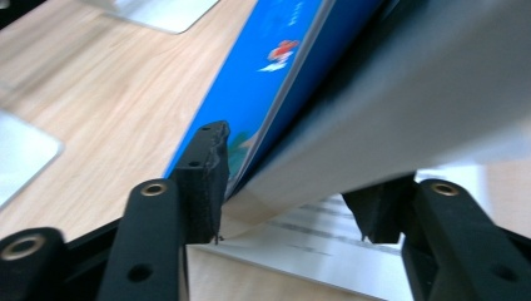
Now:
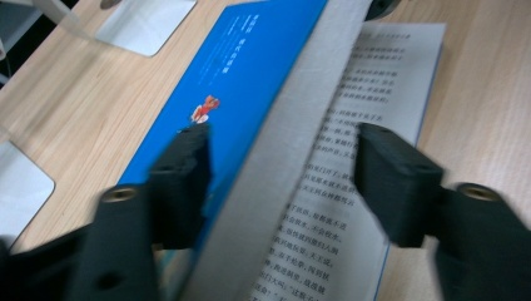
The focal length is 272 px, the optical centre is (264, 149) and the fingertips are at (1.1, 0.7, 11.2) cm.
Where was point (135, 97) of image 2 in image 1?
[163, 67]
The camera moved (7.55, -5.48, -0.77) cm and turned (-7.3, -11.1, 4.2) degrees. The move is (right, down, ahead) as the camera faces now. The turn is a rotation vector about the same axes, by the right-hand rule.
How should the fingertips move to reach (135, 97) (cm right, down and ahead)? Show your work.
In image 1: (163, 67)
Lens distortion: small
With the camera's turn undone = (163, 67) rotated by (7.3, 11.1, -4.2) degrees = (210, 39)
Shift in x = 210 - 135 = 75 px
Pixels from centre = 210 - 264 = -54 px
Depth = (focal length · move right - pixels from centre · move ahead) / shift = (272 · 7.55 - (-54) · (-0.77)) / 75 = (2053.6 - 41.58) / 75 = 2012.02 / 75 = 26.8 cm
Right of the camera = (x - centre x) · depth / focal length = (135 - 264) · 26.8 / 272 = -12.7 cm
Down from the camera = (y - centre y) · depth / focal length = (97 - 149) · 26.8 / 272 = -5.1 cm
Offset = (right, down, depth) - fingertips = (-12.7, -5.1, 26.8) - (1.1, 0.7, 11.2) = (-13.8, -5.8, 15.6) cm
Would the fingertips close on that exact spot? no
